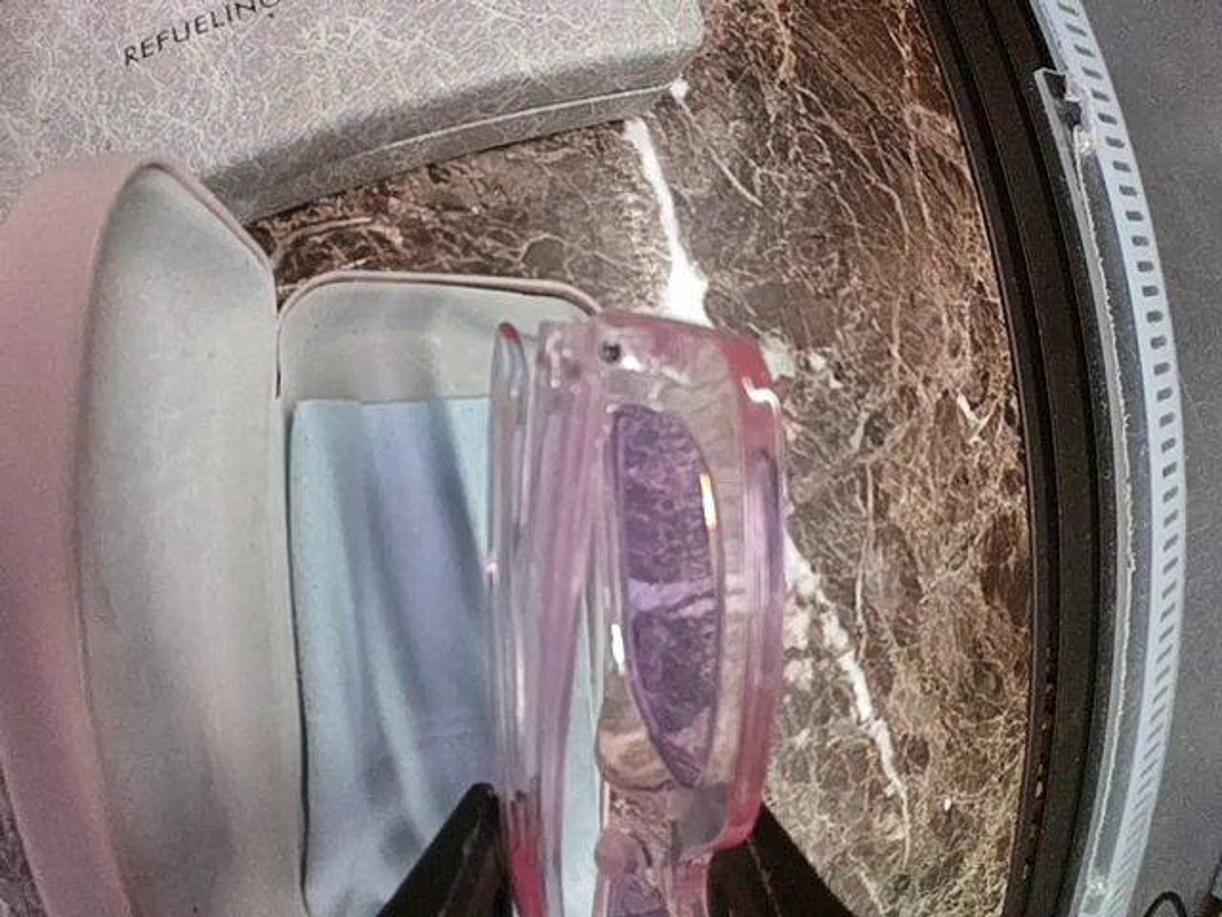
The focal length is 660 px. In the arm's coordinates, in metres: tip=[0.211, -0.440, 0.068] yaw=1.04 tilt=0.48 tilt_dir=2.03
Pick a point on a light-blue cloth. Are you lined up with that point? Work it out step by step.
Light-blue cloth: at (388, 478)
Going straight down, the gripper lands at: (610, 808)
Offset right in the image ~ -0.032 m
Offset up in the image ~ 0.051 m
Image right, in the arm's axes = (cos(yaw), sin(yaw)) = (cos(1.04), sin(1.04)) = (0.506, 0.862)
Image up, in the arm's axes = (-sin(yaw), cos(yaw)) = (-0.862, 0.506)
Move = offset right * image right + offset up * image up = -0.032 * (0.506, 0.862) + 0.051 * (-0.862, 0.506) = (-0.060, -0.002) m
Target = tip + move = (0.211, -0.440) + (-0.060, -0.002) = (0.151, -0.442) m
Length of the move = sqrt((-0.060)**2 + (-0.002)**2) = 0.060 m
Lined up (within 0.02 m)? 0.060 >= 0.02, so no
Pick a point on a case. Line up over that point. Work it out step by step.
Case: at (287, 100)
Going straight down, the gripper lands at: (610, 808)
Offset right in the image ~ -0.050 m
Offset up in the image ~ 0.115 m
Image right, in the arm's axes = (cos(yaw), sin(yaw)) = (cos(1.04), sin(1.04)) = (0.506, 0.862)
Image up, in the arm's axes = (-sin(yaw), cos(yaw)) = (-0.862, 0.506)
Move = offset right * image right + offset up * image up = -0.050 * (0.506, 0.862) + 0.115 * (-0.862, 0.506) = (-0.124, 0.015) m
Target = tip + move = (0.211, -0.440) + (-0.124, 0.015) = (0.087, -0.425) m
Length of the move = sqrt((-0.124)**2 + 0.015**2) = 0.125 m
Lined up before moving (within 0.02 m)? 0.125 >= 0.02, so no
